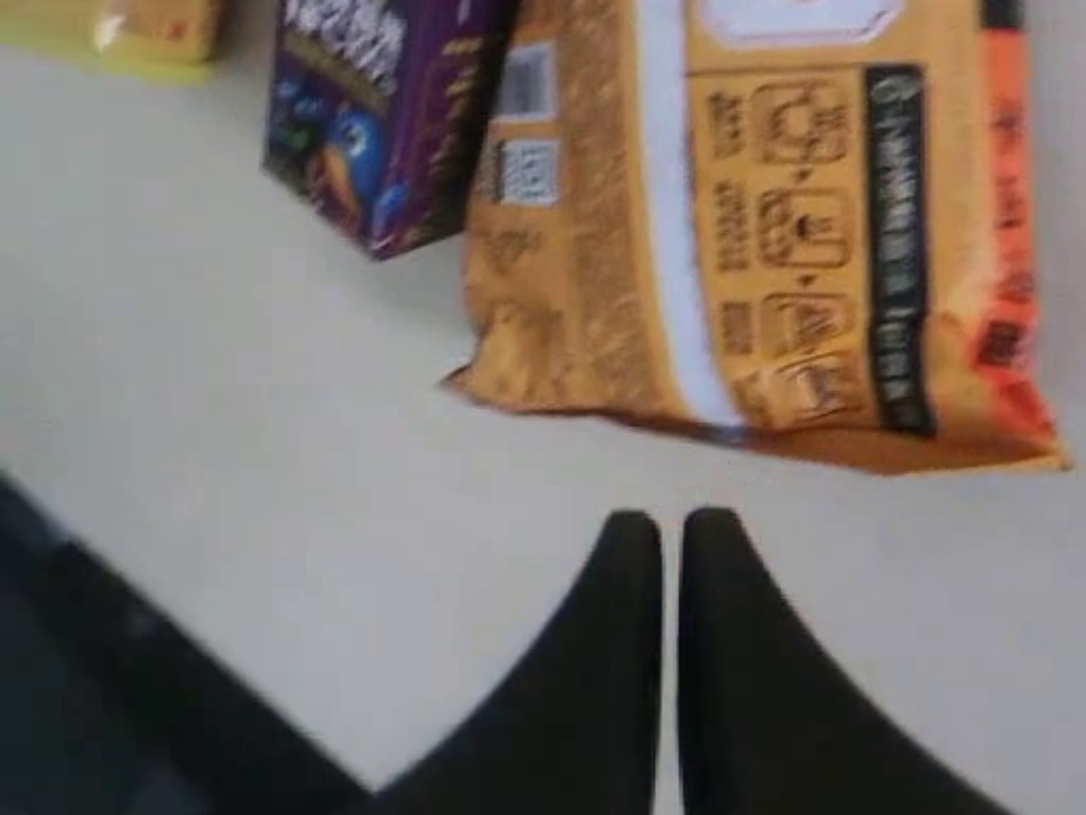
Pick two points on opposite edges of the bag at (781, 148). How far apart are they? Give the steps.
Physical span ≈ 12.2 cm
Edge pixels: (480, 174), (1030, 128)
Apparent span = √((1030 - 480)² + (174 - 128)²) = 552 px
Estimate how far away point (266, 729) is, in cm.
36.4
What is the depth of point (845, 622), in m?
0.256
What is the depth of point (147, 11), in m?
0.287
